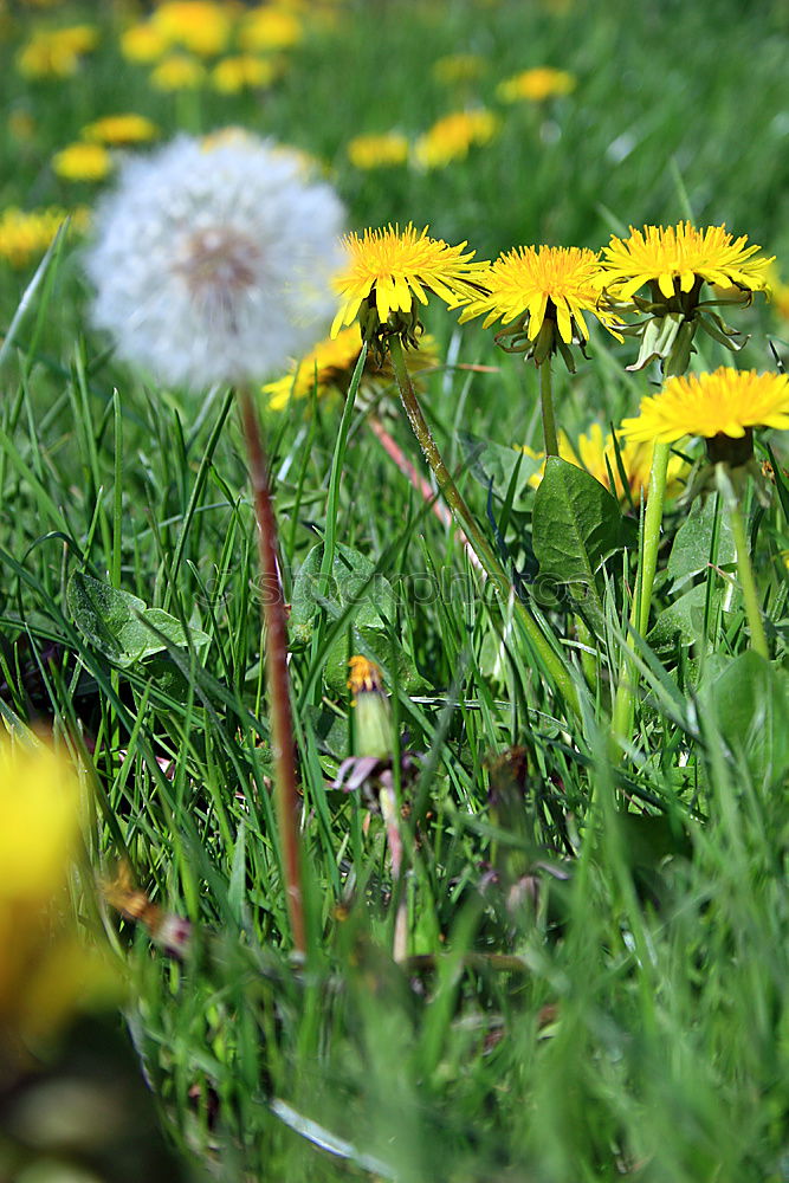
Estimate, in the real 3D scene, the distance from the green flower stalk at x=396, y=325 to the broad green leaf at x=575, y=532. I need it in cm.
6.4 cm
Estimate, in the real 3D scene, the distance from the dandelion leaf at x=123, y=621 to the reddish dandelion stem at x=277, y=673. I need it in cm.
10.1 cm
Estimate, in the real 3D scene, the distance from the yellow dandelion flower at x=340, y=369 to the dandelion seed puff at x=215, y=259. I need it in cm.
15.9 cm
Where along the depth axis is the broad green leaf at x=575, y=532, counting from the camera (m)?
0.380 m
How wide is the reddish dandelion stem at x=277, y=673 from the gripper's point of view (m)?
0.003 m
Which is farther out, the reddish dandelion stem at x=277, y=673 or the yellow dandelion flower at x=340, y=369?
the yellow dandelion flower
